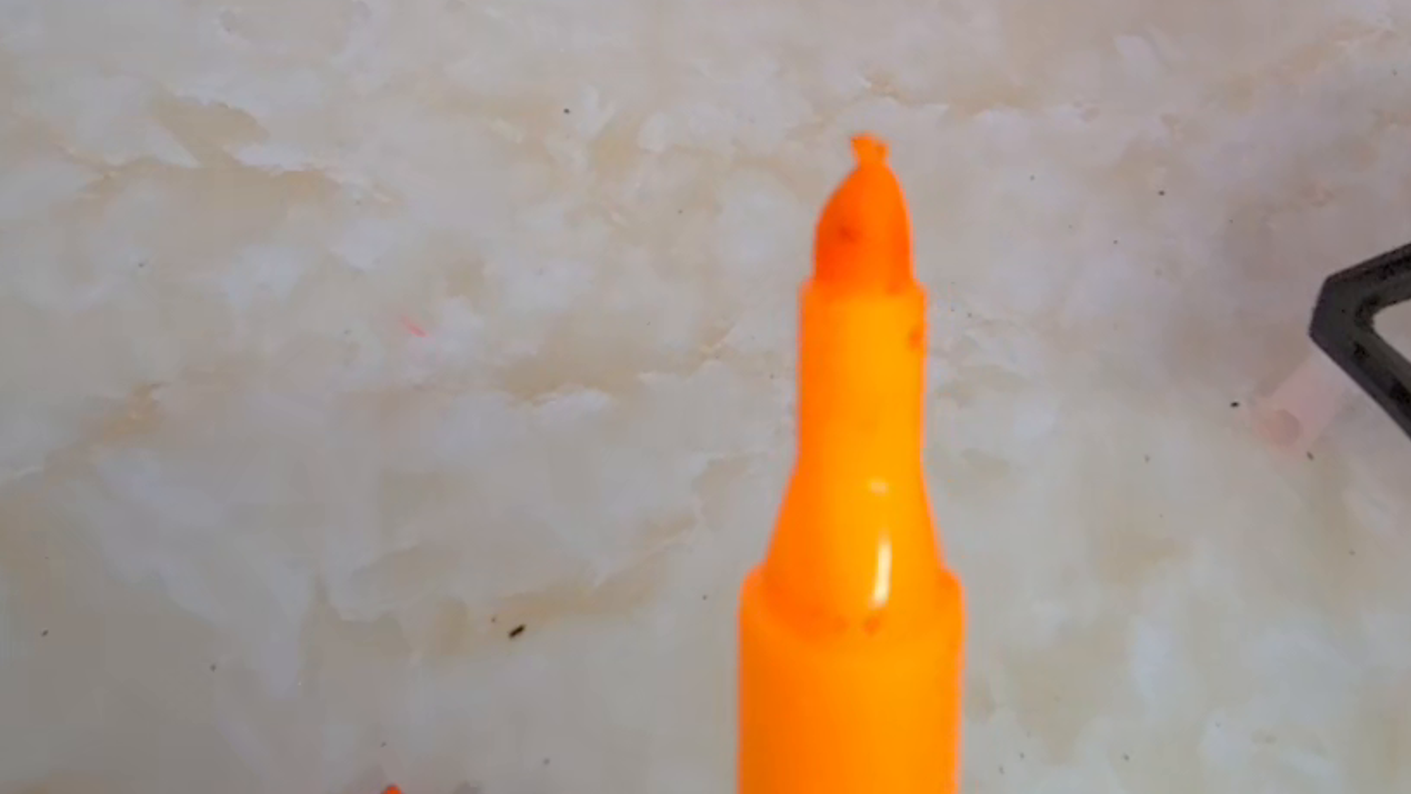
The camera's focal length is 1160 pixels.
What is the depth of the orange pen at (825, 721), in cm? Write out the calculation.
Real size ≈ 1.3 cm
Edge pixels: (740, 721), (958, 723)
Size in pixels = sqrt((958 - 740)^2 + (723 - 721)^2) = 218 px
Distance from the camera = focal length * real size / size in pixels = 1160 * 1.3 / 218 = 6.9 cm
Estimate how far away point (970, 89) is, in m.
0.345
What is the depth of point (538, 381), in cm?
27.4
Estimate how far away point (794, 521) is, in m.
0.071
